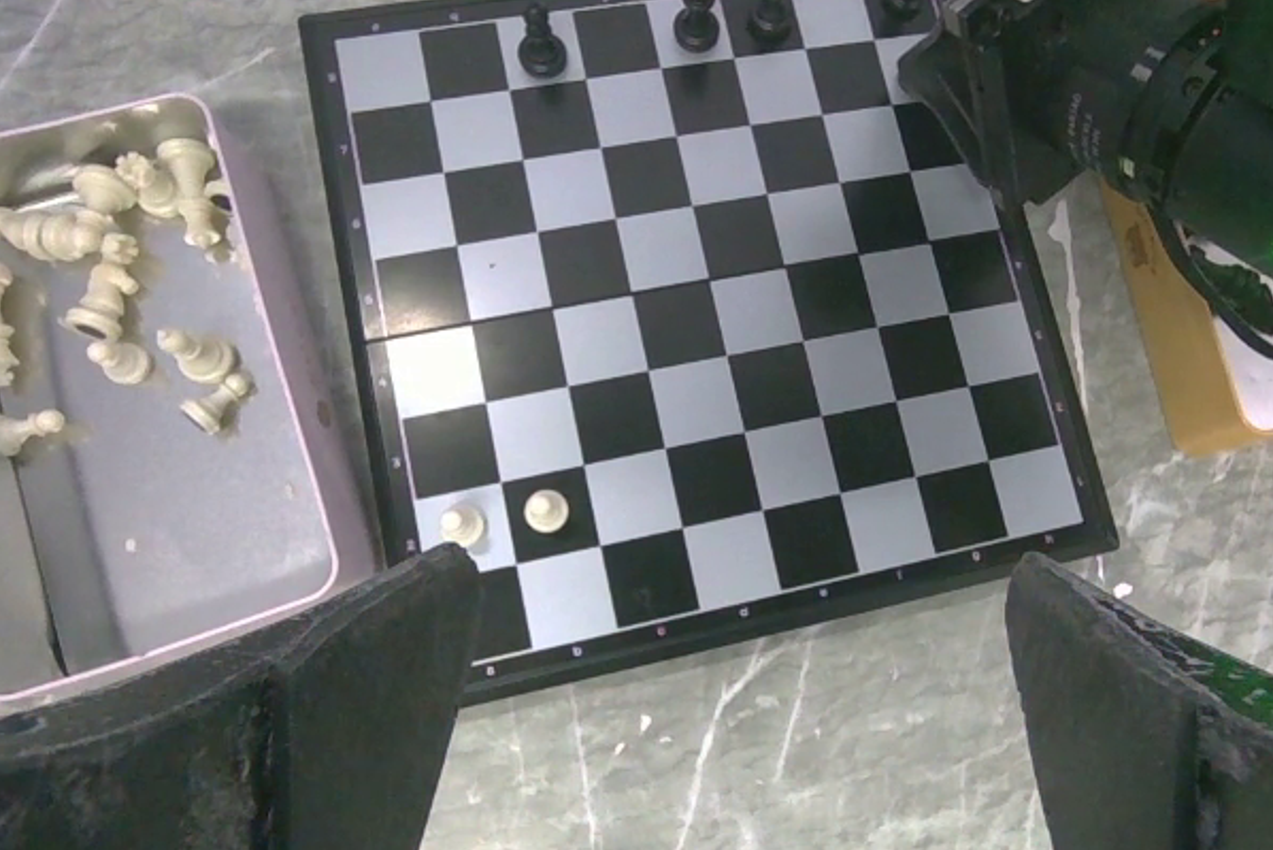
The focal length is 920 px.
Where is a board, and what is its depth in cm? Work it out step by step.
Position in the image: (701, 316)
Endpoints: (361, 366), (1021, 215)
Apparent span = √((1021 - 361)² + (366 - 215)²) = 677 px
True span ≈ 27.7 cm
Depth = focal length × true span / apparent span = 920 × 27.7 / 677 = 37.6 cm
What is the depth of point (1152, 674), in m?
0.093
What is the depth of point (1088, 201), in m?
0.421
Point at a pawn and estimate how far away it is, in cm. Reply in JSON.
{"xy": [5, 433], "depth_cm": 33.0}
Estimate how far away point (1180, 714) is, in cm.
8.6
